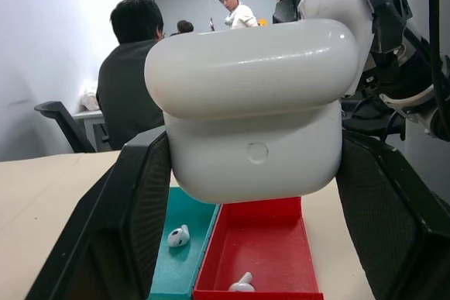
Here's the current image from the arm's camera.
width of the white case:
5.0 cm.
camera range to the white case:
8.3 cm.
